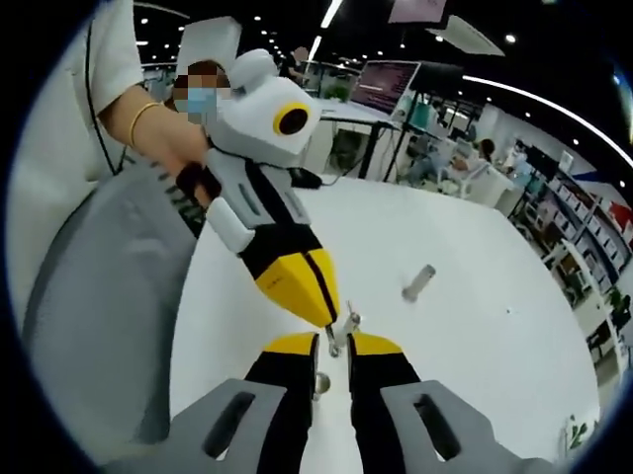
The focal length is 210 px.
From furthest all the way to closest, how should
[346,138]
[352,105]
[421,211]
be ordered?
[346,138], [352,105], [421,211]

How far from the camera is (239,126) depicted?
106mm

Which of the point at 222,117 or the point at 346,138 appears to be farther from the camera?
the point at 346,138

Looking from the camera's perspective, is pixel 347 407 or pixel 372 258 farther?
pixel 372 258

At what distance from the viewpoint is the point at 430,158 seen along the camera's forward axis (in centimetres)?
194.0

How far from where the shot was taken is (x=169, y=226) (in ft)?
0.799

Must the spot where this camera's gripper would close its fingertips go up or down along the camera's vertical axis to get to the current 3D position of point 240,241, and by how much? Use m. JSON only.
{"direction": "up", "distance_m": 0.062}

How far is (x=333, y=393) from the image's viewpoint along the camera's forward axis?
0.590 feet

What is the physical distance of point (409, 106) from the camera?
1481mm

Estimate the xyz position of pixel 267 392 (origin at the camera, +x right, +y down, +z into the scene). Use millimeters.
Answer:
(-21, 53, 58)

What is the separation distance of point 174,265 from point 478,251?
65.6 cm

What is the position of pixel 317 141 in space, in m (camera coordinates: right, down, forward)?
(-0.081, -0.907, 1.757)

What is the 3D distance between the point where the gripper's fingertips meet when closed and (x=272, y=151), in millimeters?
137

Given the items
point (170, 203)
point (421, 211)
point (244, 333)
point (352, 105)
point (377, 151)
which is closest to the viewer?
point (244, 333)

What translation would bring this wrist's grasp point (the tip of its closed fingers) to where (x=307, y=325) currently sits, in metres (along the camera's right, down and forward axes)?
(-0.028, 0.039, 0.112)

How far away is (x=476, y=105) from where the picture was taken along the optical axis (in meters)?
3.673

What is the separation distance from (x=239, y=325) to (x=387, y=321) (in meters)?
0.189

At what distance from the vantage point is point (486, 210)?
72.3cm

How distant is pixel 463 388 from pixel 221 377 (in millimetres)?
305

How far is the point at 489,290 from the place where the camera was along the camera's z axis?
1.134 ft

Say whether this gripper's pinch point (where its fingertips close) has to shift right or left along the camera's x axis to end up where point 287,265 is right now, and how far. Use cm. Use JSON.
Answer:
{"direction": "left", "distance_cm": 2.4}

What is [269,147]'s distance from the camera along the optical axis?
136 mm

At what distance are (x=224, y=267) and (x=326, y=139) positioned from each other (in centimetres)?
175.1

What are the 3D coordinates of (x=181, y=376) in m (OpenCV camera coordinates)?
(-0.156, 0.145, 0.148)

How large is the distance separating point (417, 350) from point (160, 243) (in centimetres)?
37.9

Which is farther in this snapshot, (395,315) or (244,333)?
(395,315)

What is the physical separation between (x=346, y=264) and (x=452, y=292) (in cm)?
20.4
